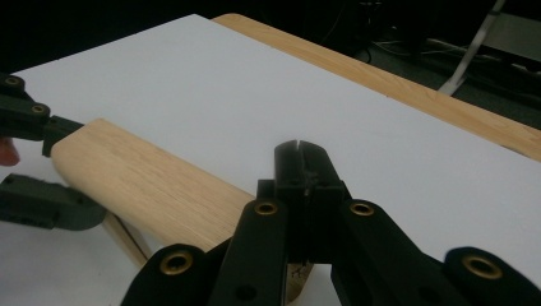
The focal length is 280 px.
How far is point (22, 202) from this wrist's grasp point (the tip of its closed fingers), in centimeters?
11.4

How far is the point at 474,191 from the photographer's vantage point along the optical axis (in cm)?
25.9

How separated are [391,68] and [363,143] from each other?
149.8 centimetres

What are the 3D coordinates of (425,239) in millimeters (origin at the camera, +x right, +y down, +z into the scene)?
(127, 71, 225)

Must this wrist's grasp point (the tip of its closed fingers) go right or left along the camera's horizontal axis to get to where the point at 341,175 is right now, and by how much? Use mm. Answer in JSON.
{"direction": "right", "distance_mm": 60}

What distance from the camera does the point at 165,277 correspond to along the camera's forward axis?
0.171ft

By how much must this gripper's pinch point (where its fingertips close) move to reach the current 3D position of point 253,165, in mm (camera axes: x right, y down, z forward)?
(-25, 6, 163)

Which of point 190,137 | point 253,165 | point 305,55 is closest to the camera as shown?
point 253,165

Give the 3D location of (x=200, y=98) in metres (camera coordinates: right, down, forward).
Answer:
(-0.087, -0.068, 0.348)

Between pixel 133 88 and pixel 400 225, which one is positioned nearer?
pixel 400 225

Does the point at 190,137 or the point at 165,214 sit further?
the point at 190,137

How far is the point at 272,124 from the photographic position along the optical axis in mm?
319

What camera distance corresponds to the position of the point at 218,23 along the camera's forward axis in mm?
545

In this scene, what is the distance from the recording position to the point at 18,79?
0.487ft

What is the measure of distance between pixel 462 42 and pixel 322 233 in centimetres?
213.9

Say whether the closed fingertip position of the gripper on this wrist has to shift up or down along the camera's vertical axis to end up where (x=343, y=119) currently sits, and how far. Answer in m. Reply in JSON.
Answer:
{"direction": "up", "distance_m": 0.046}

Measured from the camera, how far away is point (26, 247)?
8.34 inches

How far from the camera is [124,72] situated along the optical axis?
1.269 ft

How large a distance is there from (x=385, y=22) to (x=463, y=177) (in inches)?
75.81

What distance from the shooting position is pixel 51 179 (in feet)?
0.839

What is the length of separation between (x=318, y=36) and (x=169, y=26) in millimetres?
1107

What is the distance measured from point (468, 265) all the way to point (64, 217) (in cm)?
15.1

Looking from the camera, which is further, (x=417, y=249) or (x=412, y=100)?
(x=412, y=100)

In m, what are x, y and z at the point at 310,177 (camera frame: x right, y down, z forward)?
(0.012, 0.007, 0.082)

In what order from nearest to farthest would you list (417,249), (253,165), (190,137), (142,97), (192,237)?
1. (417,249)
2. (192,237)
3. (253,165)
4. (190,137)
5. (142,97)

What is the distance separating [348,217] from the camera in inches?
2.70

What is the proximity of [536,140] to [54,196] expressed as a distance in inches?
18.74
